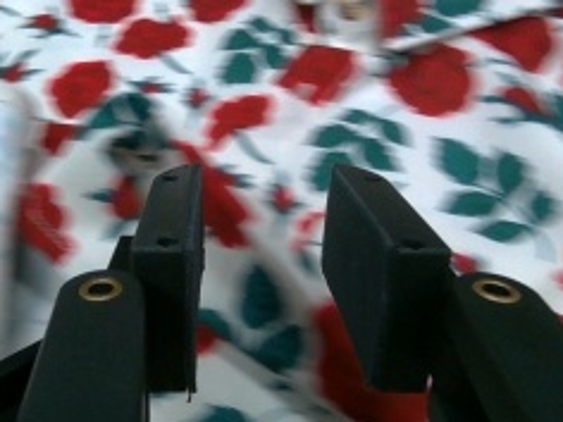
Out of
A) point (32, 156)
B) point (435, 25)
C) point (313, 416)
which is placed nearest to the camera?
point (313, 416)

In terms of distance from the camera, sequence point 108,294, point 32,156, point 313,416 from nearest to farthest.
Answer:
1. point 108,294
2. point 313,416
3. point 32,156

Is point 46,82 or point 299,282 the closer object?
point 299,282

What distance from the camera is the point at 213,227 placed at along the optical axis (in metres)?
0.159

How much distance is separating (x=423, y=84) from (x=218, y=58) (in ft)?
0.252

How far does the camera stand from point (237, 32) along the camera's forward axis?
20.6cm

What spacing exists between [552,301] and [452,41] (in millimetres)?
98

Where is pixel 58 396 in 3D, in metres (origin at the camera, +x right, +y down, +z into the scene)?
(-0.022, 0.019, 0.050)

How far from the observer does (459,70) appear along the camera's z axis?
7.54 inches

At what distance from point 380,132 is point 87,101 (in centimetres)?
10.7

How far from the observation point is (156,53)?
0.201m

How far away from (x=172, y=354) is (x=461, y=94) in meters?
0.149

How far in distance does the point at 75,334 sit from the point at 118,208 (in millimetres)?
108

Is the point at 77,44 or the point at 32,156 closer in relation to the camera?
the point at 32,156

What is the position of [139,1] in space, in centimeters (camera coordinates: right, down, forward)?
(-6.2, -9.2, 21.7)

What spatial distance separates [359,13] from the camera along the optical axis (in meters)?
0.199

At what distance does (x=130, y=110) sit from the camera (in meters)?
0.184

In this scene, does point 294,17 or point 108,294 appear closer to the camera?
point 108,294

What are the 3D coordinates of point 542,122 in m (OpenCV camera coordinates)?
(0.086, -0.030, 0.185)

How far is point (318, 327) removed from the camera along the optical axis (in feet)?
0.475

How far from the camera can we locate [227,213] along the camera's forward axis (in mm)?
162

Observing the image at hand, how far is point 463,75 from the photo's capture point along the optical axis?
190mm

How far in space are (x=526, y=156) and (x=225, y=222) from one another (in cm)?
9.9
